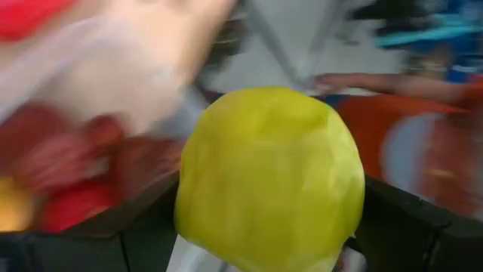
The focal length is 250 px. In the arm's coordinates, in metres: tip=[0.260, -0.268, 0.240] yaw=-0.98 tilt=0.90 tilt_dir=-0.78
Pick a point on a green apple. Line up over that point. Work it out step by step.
Green apple: pixel (269, 177)
Going straight down, the gripper lands at: (92, 133)
Offset right in the image ≈ -0.025 m (measured parallel to the ground, though from here the point appears right of the landing spot)
Offset up in the image ≈ 0.013 m (measured parallel to the ground, though from here the point appears below the landing spot)
Image right, in the arm's axes = (cos(yaw), sin(yaw)) = (cos(-0.98), sin(-0.98)) = (0.557, -0.830)
Image up, in the arm's axes = (-sin(yaw), cos(yaw)) = (0.830, 0.557)
Move = offset right · image right + offset up · image up = -0.025 · (0.557, -0.830) + 0.013 · (0.830, 0.557) = (-0.003, 0.028) m
Goal = tip + move = (0.260, -0.268) + (-0.003, 0.028) = (0.257, -0.240) m
Length of the move = √((-0.003)² + 0.028²) = 0.028 m
Already lined up (within 0.02 m)? 0.028 ≥ 0.02, so no
